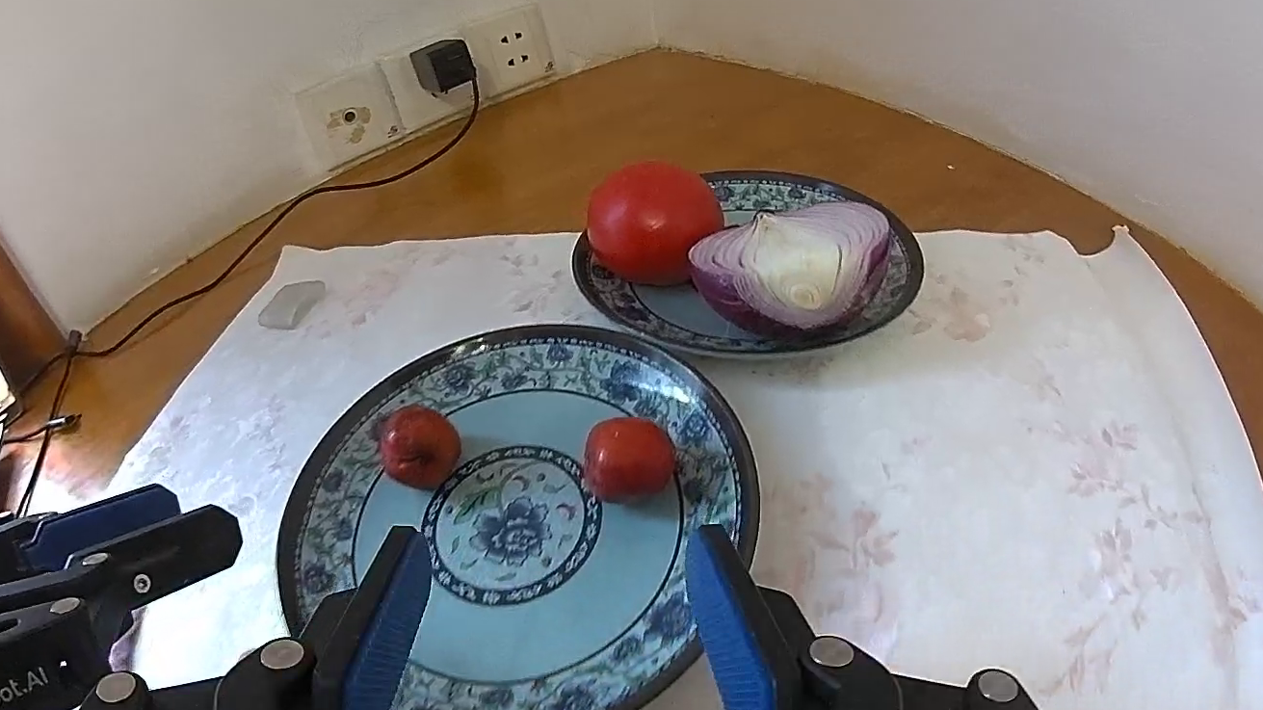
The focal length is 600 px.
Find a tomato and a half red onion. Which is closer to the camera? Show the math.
Tomato: pixel (649, 222), depth ≈ 25.7 cm
Half red onion: pixel (797, 265), depth ≈ 19.9 cm
Comparison: 19.9 < 25.7
Closer: half red onion
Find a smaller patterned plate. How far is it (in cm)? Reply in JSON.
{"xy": [898, 308], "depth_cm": 21.7}
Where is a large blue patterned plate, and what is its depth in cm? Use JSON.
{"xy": [561, 655], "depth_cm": 16.9}
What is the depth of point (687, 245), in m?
0.257
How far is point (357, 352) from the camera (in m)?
0.308
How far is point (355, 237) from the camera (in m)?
0.420
